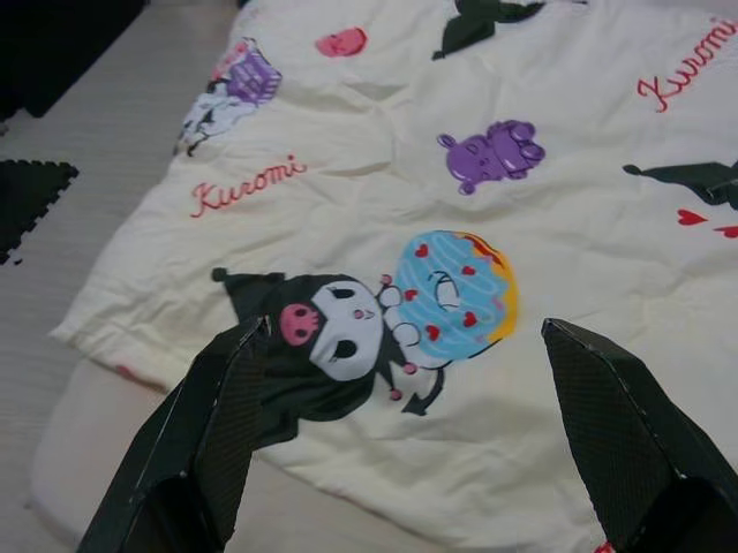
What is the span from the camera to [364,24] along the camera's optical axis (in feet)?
2.14

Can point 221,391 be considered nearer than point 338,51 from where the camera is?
Yes

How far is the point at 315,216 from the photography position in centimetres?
49.6

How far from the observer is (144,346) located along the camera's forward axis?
471mm

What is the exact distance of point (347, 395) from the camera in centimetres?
40.0

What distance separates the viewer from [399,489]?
14.46 inches

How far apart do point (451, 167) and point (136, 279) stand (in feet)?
1.15

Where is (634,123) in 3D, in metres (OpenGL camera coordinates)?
(0.276, 0.161, -0.496)

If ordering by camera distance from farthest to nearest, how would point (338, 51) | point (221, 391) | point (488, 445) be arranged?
1. point (338, 51)
2. point (488, 445)
3. point (221, 391)

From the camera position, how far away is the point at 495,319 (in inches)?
15.73

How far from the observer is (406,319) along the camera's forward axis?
41.2 centimetres

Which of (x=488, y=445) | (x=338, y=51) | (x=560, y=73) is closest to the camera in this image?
(x=488, y=445)

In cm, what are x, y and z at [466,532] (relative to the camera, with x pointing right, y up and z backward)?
(6.8, -18.5, -34.4)

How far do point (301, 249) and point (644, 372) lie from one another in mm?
412

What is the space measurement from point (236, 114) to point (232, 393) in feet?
1.92

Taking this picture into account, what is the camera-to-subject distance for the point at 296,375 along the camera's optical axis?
1.379 feet

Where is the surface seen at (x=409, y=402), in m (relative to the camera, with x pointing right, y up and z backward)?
(0.031, -0.101, -0.380)

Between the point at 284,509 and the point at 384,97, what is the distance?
458 millimetres

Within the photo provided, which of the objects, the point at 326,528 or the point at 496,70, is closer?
the point at 326,528

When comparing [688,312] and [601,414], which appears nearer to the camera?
[601,414]

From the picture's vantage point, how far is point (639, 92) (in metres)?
0.51

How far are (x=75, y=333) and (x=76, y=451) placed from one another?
116 mm

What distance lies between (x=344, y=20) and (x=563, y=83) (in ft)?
1.05
